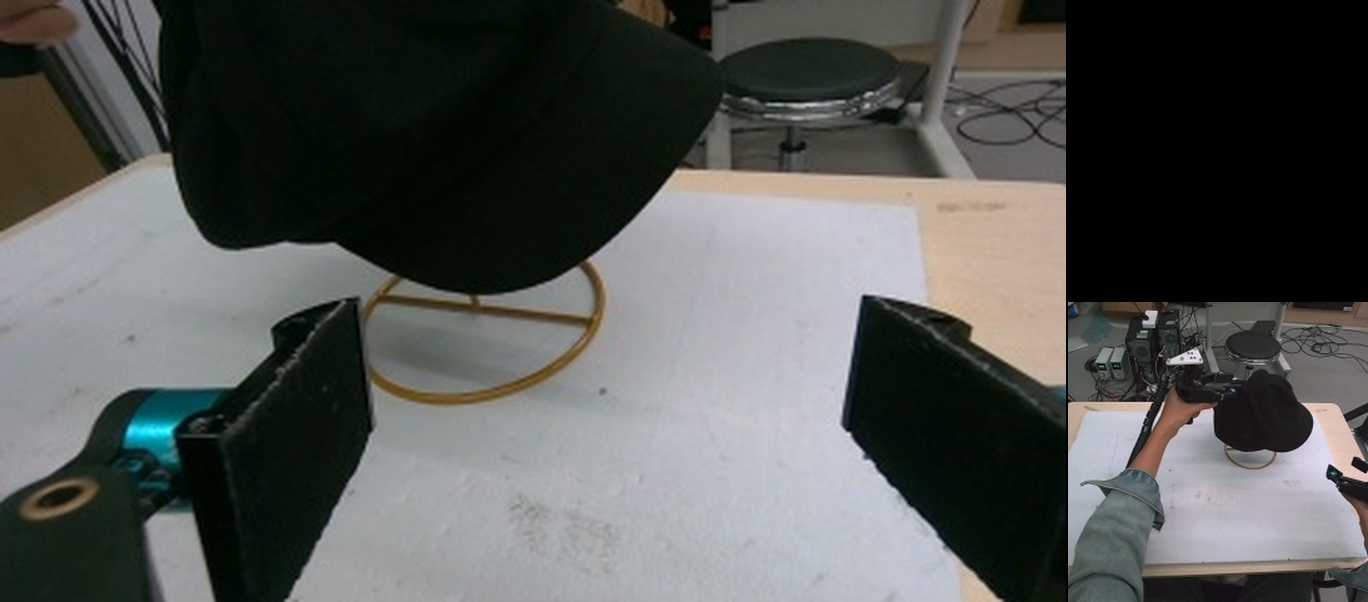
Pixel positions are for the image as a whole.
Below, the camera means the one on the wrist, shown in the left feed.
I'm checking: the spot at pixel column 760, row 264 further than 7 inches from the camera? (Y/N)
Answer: Y.
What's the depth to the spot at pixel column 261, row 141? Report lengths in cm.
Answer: 21.7 centimetres, roughly.
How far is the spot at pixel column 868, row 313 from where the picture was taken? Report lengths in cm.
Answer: The depth is 9.4 centimetres.
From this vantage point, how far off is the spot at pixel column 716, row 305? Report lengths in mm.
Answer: Depth: 350 millimetres.
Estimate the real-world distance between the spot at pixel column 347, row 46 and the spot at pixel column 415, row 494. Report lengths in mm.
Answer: Around 192 millimetres.
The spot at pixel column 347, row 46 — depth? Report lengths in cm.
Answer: 20.4 centimetres or so.
